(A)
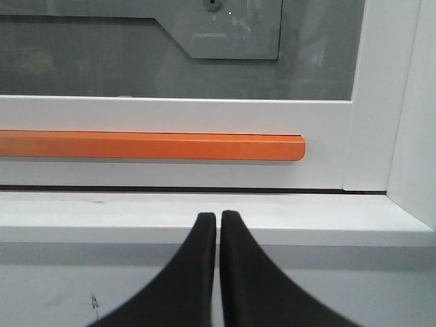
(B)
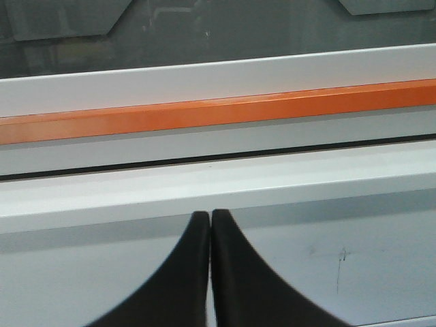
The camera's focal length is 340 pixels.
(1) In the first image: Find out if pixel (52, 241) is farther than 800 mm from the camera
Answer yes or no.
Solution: No
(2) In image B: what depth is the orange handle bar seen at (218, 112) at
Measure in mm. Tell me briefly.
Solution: Estimated at 328 mm.
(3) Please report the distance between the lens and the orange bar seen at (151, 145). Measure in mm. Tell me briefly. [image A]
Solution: It's about 359 mm away.
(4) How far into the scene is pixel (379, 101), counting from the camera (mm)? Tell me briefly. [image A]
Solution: 364 mm, roughly.
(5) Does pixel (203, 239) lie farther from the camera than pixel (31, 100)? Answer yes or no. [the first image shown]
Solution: No
